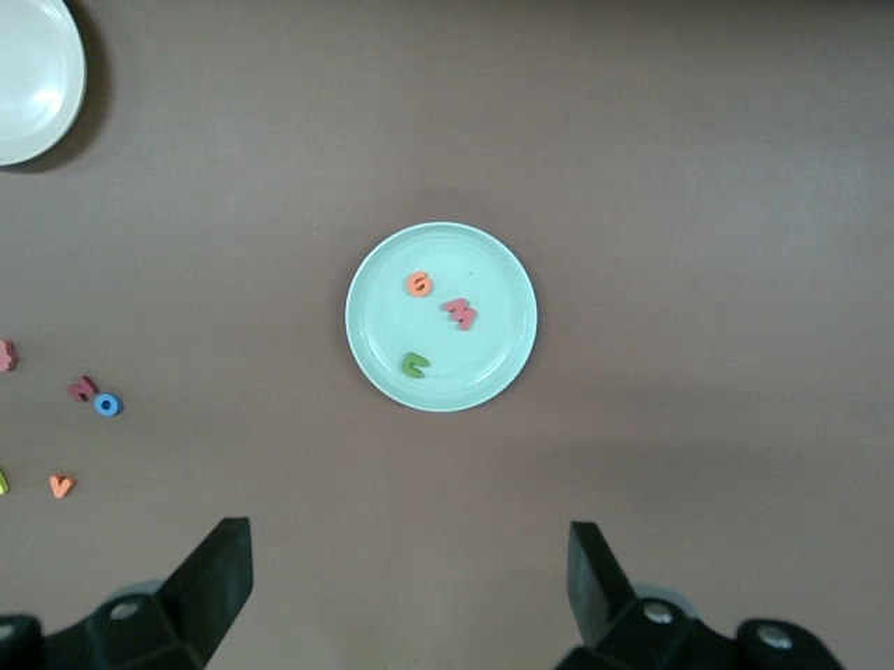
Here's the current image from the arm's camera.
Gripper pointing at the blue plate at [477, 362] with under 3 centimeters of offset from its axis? no
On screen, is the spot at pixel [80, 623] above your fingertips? No.
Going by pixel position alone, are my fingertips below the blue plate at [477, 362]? Yes.
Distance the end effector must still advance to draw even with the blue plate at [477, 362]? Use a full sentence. Ignoring sideways offset, the blue plate at [477, 362] is ahead of the fingertips along the tool axis by 43 centimeters.
